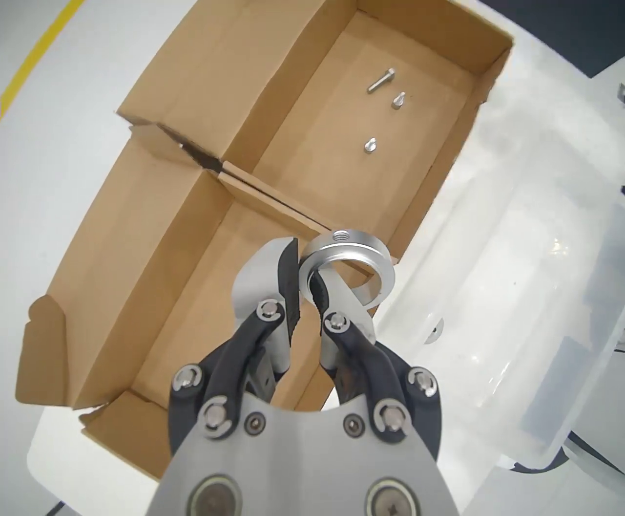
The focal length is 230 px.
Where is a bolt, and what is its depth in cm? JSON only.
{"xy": [389, 74], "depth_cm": 29.8}
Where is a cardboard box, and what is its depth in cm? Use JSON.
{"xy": [252, 113], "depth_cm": 24.8}
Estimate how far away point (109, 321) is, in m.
0.24
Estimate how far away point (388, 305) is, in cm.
30.4
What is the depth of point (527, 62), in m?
0.31
